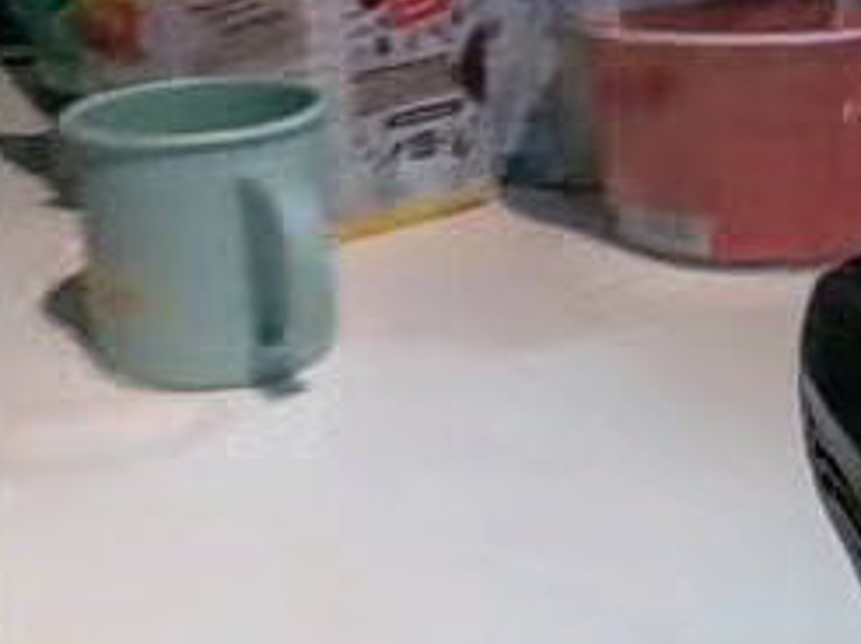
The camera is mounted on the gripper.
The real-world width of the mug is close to 7.1 cm.
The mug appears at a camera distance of 40.3 cm.
